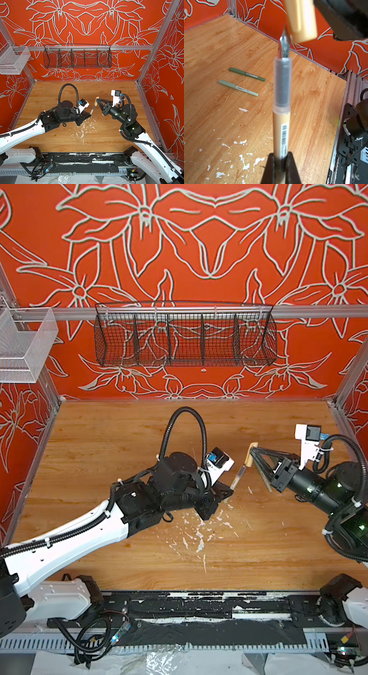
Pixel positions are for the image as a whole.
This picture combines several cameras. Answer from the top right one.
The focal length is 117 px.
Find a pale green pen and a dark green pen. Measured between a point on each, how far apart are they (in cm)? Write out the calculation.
Pale green pen: pixel (238, 87), depth ≈ 39.7 cm
Dark green pen: pixel (247, 74), depth ≈ 43.6 cm
Offset in the image plane ≈ 5.2 cm
Depth offset = 43.6 - 39.7 = 3.9 cm
Total distance = √(offset in the image plane² + depth offset²) = √(5.2² + 3.9²) = 6.5 cm
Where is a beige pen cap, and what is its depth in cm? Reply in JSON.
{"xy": [300, 18], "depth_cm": 5.2}
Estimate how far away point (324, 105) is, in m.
0.44
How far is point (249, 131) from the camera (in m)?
0.34
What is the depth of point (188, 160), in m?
0.27
